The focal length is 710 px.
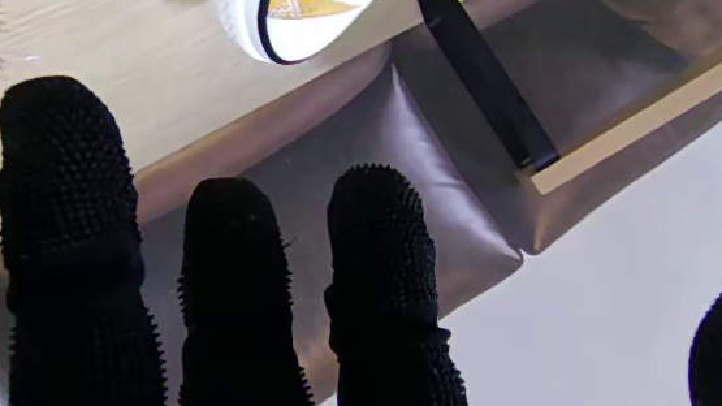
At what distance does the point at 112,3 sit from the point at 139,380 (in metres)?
0.214

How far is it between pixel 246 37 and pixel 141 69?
0.100 metres

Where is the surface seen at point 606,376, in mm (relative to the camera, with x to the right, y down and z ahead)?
(196, 144, 626)

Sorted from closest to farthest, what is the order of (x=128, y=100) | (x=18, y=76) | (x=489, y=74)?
(x=18, y=76) → (x=128, y=100) → (x=489, y=74)

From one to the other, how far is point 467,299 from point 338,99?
0.195m

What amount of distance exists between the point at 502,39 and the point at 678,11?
194 mm

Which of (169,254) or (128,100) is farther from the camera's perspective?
(169,254)

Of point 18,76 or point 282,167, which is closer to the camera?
point 18,76

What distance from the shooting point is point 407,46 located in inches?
25.13

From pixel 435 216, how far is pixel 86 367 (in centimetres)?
53.2

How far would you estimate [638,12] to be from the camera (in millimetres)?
739

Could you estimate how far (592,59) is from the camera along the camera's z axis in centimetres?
70.8

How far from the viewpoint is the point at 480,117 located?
63.9cm

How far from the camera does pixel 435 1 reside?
0.454 meters

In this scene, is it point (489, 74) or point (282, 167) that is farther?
point (282, 167)

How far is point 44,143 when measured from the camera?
0.088 meters

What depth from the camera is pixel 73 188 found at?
0.089 meters

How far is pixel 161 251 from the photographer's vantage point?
51.7cm

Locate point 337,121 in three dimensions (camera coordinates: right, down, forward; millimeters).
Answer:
(-22, -67, 603)

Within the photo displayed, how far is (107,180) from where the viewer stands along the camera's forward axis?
93 millimetres

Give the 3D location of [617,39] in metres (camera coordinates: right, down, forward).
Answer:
(0.230, -0.150, 0.723)

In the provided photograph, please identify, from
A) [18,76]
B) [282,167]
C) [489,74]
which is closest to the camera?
[18,76]

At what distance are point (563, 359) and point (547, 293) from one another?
55mm
